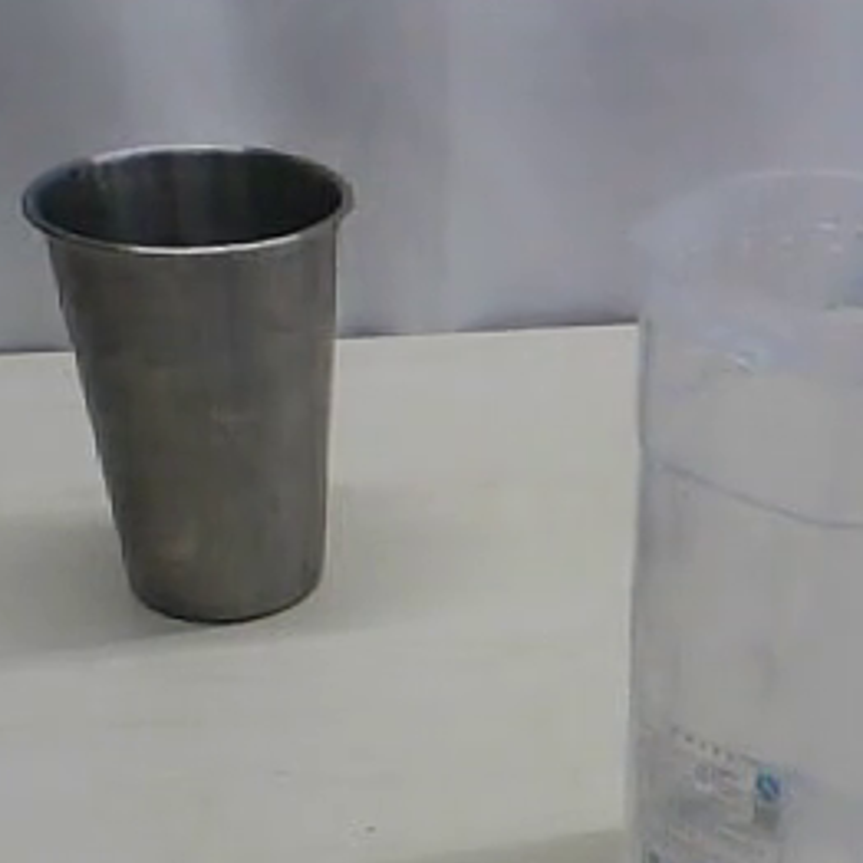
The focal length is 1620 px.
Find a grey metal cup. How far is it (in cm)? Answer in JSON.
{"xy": [189, 255], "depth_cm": 41.5}
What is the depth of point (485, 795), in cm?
42.8
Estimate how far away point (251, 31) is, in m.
0.604
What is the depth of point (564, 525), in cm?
55.3
